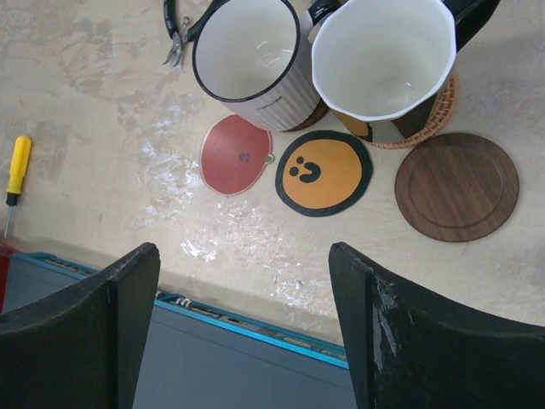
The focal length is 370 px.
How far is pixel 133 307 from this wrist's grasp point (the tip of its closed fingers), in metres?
0.051

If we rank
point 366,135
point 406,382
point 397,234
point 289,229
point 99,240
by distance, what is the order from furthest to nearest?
point 99,240 > point 289,229 > point 397,234 > point 366,135 > point 406,382

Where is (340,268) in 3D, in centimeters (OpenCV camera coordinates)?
(2.4, 2.3, 13.6)

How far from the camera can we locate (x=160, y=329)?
0.354 metres

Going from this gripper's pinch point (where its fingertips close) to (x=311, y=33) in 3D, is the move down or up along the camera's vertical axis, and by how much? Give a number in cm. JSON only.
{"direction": "up", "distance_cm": 14.6}

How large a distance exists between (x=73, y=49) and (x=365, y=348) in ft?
1.803

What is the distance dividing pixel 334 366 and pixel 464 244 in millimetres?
145

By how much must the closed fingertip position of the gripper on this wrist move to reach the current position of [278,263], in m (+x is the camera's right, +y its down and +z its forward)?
(0.017, 0.040, 0.215)

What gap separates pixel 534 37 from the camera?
0.306 metres

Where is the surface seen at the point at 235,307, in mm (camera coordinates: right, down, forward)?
(-38, 105, 376)

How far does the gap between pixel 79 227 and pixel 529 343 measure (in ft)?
1.642

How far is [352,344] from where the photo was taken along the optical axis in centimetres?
12.0

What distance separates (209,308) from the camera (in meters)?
0.377

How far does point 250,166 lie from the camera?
383 mm

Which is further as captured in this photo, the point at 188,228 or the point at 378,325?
the point at 188,228

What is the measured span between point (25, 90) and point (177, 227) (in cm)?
34.3

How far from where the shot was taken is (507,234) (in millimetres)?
300

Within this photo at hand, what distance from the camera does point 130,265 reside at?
0.366ft

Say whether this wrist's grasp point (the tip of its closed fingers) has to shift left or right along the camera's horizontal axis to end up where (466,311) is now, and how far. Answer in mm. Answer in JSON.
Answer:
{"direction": "right", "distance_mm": 54}

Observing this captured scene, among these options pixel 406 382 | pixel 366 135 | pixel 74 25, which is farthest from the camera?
pixel 74 25

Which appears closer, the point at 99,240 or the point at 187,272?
the point at 187,272

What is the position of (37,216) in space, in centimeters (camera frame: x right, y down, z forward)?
(-32.6, 1.6, 49.0)

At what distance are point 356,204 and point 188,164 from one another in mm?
188

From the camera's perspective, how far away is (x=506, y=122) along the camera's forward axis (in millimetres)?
308

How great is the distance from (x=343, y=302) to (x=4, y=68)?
0.650m

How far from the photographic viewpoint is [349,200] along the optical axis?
1.127ft

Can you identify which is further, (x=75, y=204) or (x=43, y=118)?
(x=43, y=118)
